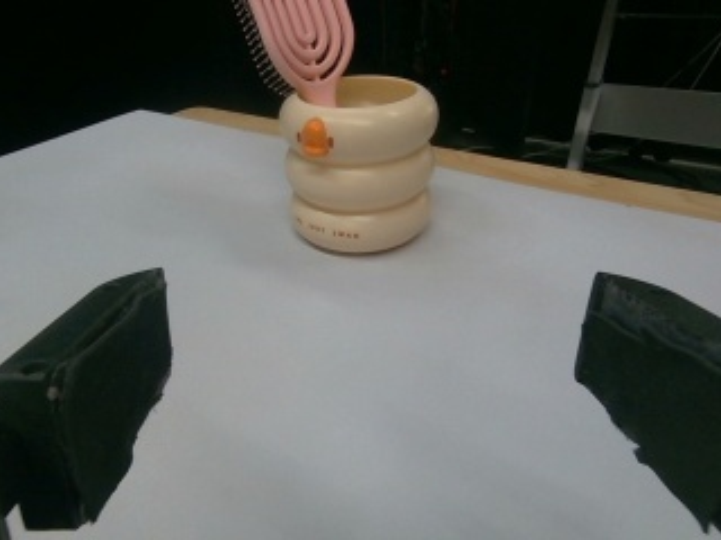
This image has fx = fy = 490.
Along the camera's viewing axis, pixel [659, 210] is 41.7 cm out.
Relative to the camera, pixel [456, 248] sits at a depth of 34.2 cm.
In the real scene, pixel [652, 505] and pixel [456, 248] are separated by 18.8 cm, point to point.
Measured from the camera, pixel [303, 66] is 30.2 cm away.
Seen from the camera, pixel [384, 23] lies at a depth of 146.1 cm.
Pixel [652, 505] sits 19.0 cm from the camera.
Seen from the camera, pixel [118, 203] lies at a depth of 41.2 cm.
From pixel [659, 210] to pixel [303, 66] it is 31.2 cm.
